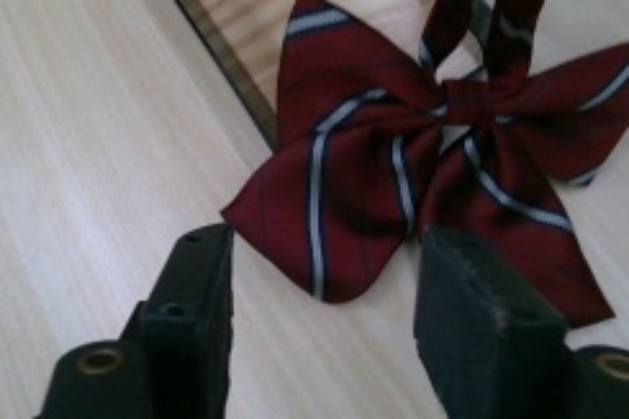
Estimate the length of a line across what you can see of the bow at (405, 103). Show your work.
Physical size ≈ 12.5 cm
Endpoints: (282, 81), (615, 142)
Size in pixels = sqrt((615 - 282)^2 + (142 - 81)^2) = 339 px
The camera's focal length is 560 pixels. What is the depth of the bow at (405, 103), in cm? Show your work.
Depth = focal length * physical size / size in pixels = 560 * 12.5 / 339 = 20.6 cm
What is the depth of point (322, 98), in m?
0.198
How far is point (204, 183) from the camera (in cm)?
24.8
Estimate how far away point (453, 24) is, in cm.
18.0
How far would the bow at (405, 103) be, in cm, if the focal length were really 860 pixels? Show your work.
Depth = focal length * physical size / size in pixels = 860 * 12.5 / 339 = 31.7 cm
